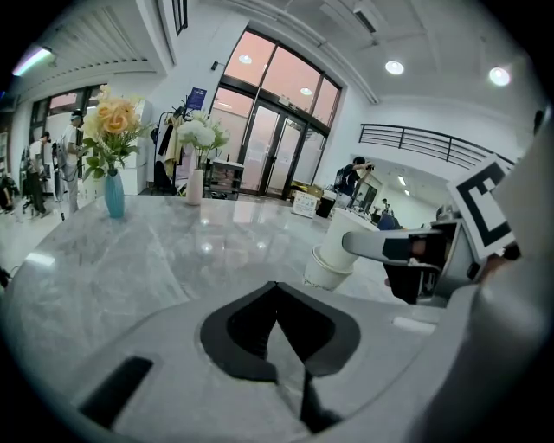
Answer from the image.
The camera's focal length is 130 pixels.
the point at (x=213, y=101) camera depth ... 2.10 meters
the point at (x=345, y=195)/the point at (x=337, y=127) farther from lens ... the point at (x=337, y=127)
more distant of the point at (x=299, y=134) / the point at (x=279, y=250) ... the point at (x=299, y=134)
